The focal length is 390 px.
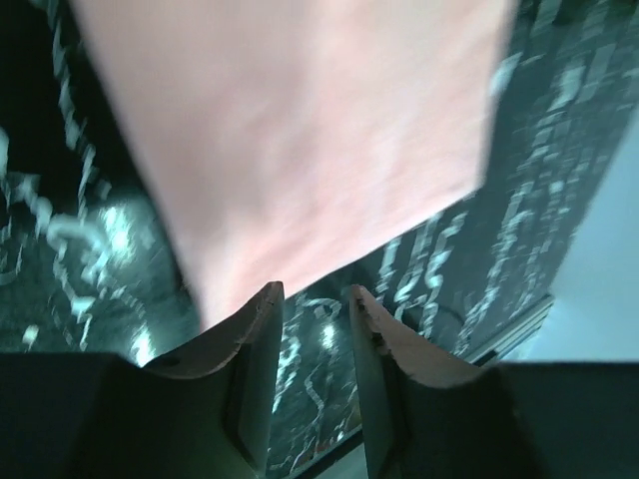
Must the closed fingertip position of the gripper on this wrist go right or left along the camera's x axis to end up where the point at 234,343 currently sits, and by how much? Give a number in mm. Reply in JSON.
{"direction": "left", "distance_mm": 18}

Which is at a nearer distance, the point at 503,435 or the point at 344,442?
the point at 503,435

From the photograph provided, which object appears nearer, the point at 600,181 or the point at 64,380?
the point at 64,380

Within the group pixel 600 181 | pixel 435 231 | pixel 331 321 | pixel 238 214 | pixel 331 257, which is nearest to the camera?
pixel 238 214

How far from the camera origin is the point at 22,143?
0.414 feet

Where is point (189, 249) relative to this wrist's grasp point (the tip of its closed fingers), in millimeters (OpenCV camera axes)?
(-59, -16, 31)

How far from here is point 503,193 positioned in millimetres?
376

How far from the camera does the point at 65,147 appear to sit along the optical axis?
134mm

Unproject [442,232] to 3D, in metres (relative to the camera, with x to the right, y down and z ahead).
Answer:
(0.105, -0.010, 0.335)

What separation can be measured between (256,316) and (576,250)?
74.0 cm

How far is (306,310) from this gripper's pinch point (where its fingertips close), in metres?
0.120

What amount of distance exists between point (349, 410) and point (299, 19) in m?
0.352

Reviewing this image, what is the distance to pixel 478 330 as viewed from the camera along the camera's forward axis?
535mm

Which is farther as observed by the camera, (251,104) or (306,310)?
(306,310)

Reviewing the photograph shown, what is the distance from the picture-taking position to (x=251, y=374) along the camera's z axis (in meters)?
0.091

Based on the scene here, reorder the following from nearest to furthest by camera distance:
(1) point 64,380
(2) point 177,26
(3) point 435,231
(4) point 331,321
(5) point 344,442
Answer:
1. (1) point 64,380
2. (2) point 177,26
3. (4) point 331,321
4. (3) point 435,231
5. (5) point 344,442

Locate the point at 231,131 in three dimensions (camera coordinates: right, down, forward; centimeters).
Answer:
(-3.7, -4.7, 16.2)

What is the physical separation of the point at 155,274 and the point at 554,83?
0.359m

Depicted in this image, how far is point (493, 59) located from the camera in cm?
25.9

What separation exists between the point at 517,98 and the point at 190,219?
0.910 feet

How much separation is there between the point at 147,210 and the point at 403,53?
0.479ft

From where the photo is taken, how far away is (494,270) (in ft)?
1.518

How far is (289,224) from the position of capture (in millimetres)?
209

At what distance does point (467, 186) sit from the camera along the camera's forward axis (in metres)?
0.321

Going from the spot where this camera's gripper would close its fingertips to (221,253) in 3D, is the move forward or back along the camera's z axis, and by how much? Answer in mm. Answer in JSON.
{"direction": "forward", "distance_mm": 41}

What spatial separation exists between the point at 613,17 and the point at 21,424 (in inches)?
18.98

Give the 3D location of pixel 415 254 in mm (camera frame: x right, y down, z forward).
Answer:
(79, 10, 324)
